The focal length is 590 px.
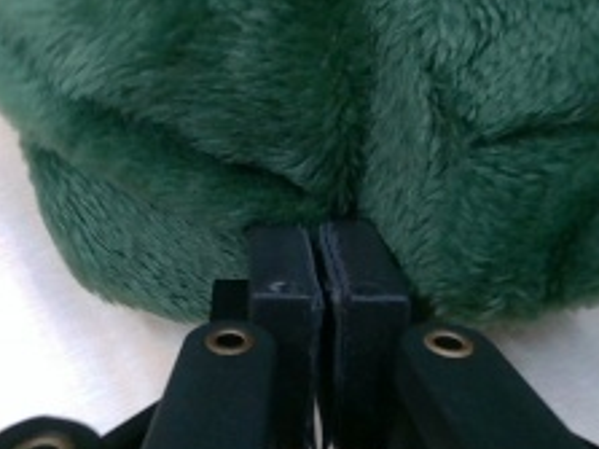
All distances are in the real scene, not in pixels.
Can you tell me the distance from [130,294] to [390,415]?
0.154ft

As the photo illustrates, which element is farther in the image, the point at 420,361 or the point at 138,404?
the point at 138,404

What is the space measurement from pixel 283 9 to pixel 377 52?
0.017 meters

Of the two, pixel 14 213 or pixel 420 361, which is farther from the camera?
pixel 14 213

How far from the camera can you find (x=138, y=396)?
112 millimetres

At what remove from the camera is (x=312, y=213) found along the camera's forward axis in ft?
0.299

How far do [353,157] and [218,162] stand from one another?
2.3cm

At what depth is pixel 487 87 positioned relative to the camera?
9.2 cm

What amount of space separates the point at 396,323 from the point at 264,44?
0.049 metres

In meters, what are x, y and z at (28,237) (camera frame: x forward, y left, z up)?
(0.126, 0.061, -0.003)

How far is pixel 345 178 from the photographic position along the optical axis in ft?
0.292

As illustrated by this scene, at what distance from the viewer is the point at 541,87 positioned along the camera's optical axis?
91 millimetres

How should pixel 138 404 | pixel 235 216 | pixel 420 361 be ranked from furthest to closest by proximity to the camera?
1. pixel 138 404
2. pixel 235 216
3. pixel 420 361

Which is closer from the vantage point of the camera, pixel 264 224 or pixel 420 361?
pixel 420 361

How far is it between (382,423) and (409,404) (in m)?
0.013

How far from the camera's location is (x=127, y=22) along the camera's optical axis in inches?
3.65

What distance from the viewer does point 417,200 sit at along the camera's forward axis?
0.084 metres

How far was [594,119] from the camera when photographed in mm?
92

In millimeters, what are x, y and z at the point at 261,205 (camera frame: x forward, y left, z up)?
(89, 6, 3)

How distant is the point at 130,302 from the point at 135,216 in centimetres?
2.0

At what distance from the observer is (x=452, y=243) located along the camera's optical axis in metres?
0.084

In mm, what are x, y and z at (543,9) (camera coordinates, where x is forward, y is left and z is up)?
(91, -37, 33)

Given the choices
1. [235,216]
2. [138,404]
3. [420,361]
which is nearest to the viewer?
[420,361]
